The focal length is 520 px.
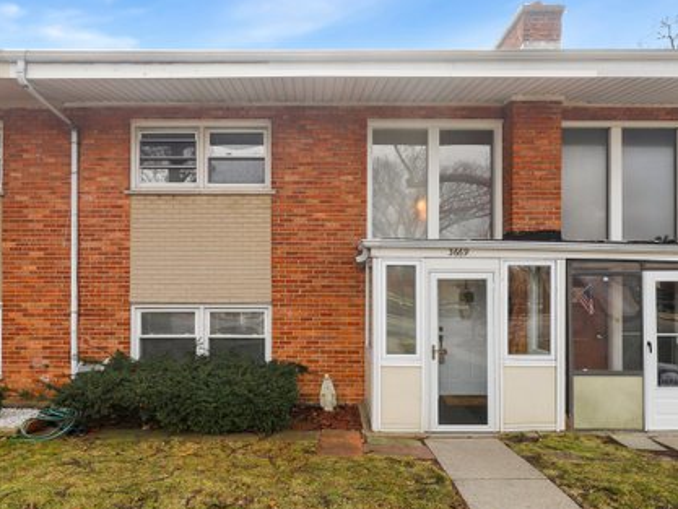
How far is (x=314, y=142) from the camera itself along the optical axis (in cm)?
772

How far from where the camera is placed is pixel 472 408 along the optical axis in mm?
6840

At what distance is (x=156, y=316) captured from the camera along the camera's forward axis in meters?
7.76

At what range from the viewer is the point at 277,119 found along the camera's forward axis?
7.68 meters

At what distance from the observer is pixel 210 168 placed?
7.77 m

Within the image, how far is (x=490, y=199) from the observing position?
8146 millimetres

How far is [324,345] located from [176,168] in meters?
3.48

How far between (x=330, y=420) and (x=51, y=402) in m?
3.94

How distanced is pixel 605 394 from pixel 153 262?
6.48 metres

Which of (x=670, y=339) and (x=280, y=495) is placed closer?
(x=280, y=495)

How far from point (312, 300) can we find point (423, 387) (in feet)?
6.72

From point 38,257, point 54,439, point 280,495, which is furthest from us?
point 38,257

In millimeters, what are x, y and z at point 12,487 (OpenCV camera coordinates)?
(-3134, 2219, 4981)

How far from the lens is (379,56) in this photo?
6.64m

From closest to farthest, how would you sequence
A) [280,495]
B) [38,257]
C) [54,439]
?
[280,495] → [54,439] → [38,257]

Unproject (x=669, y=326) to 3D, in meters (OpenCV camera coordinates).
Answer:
(4.30, 0.92, 6.99)

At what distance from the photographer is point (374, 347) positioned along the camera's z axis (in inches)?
266

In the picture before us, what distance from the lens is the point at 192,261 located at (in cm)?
764

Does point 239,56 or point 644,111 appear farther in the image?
point 644,111

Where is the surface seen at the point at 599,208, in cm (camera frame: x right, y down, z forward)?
(401, -72, 815)

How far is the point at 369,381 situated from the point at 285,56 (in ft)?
14.9

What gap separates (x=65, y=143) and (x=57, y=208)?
0.99 metres

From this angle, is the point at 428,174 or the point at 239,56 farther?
the point at 428,174
